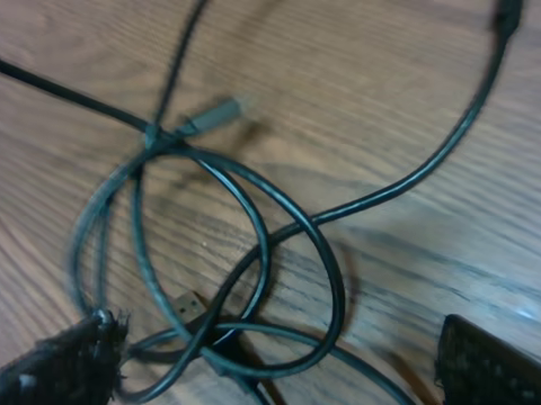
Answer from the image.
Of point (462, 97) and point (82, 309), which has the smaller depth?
Point (462, 97)
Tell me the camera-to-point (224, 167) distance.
17.5 centimeters
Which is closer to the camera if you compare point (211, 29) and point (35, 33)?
Point (211, 29)
